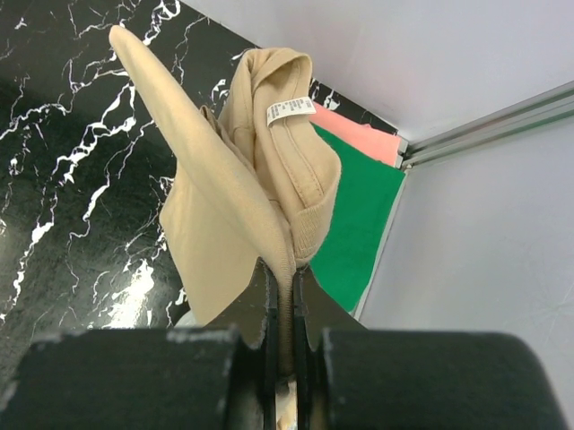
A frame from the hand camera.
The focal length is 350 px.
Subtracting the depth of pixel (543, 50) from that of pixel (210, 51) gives 139 mm.
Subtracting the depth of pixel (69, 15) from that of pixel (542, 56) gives -79 mm.
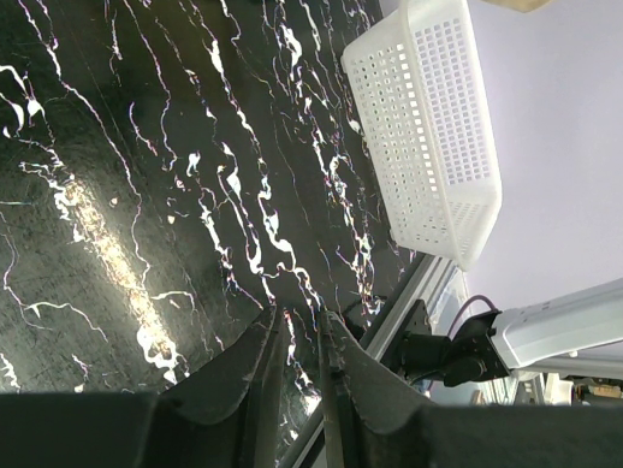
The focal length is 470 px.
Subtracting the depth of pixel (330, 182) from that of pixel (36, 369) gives -282 mm.
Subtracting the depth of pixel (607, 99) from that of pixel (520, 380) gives 551 mm.
